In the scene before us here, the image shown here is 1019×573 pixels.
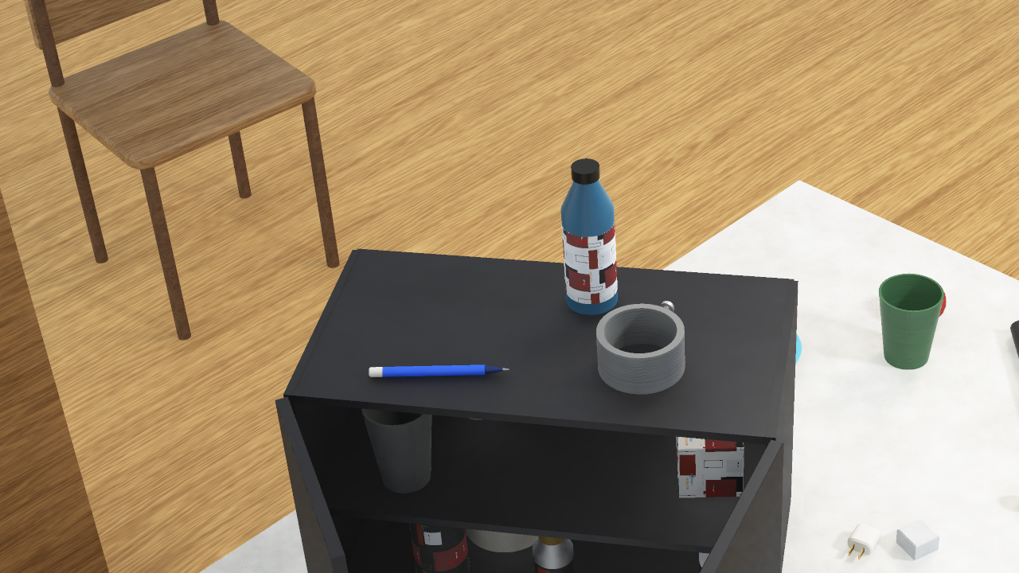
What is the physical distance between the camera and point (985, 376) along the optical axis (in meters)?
2.35

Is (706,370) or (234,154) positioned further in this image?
(234,154)

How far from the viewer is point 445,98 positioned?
14.994 feet

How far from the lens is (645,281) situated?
79.39 inches

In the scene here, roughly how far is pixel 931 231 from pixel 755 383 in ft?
7.28

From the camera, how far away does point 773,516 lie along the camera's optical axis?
1.81 metres

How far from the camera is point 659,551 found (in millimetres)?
2126

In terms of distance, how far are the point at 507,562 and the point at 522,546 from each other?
0.03 meters

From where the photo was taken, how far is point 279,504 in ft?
11.18

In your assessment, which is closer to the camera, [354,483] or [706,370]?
[706,370]

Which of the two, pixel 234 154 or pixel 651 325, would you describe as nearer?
pixel 651 325

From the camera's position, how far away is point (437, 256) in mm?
2082

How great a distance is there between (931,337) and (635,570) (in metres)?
0.54

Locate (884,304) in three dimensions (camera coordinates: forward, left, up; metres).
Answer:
(2.324, -0.483, -0.023)

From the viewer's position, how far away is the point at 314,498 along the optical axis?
1768 millimetres

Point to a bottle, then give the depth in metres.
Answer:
(589, 242), 1.916 metres

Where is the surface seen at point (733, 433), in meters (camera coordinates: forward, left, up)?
(1.803, -0.224, -0.147)

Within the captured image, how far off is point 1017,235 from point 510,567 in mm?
2164
